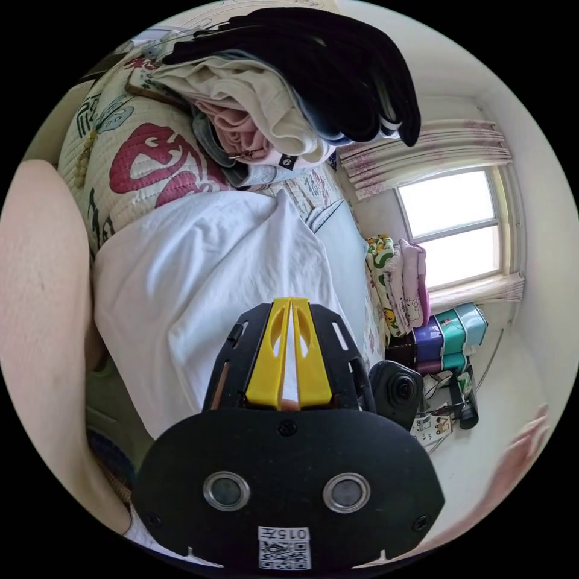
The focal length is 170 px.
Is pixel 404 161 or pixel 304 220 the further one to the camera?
pixel 404 161

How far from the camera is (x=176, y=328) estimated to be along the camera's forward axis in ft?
0.46

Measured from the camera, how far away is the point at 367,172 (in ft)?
5.58

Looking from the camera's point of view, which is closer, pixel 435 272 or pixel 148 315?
pixel 148 315

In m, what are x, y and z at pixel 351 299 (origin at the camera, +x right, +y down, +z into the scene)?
(0.251, 0.017, 0.674)

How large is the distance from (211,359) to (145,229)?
5.95 inches

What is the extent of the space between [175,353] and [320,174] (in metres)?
1.14

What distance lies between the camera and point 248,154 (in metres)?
0.21

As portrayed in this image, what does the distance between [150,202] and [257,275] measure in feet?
0.57

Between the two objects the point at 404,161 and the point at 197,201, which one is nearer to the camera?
the point at 197,201

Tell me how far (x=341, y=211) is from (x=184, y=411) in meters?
1.22

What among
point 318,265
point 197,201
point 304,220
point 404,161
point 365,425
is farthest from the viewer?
point 404,161

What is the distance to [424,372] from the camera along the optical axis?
195.2 centimetres

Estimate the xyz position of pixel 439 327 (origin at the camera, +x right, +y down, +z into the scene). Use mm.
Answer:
(2166, 464, 1886)

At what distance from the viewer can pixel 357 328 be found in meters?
0.67

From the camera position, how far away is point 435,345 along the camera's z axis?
1.81 m

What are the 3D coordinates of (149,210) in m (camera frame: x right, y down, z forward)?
(-0.158, -0.095, 0.134)

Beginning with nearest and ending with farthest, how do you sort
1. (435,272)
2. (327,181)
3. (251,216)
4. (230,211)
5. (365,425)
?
(365,425) < (230,211) < (251,216) < (327,181) < (435,272)

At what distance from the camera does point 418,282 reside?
4.829 ft

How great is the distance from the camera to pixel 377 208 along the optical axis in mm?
1974

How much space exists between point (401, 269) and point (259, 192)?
166.5 centimetres

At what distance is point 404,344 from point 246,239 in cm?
248.1

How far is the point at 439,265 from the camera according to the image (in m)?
2.06
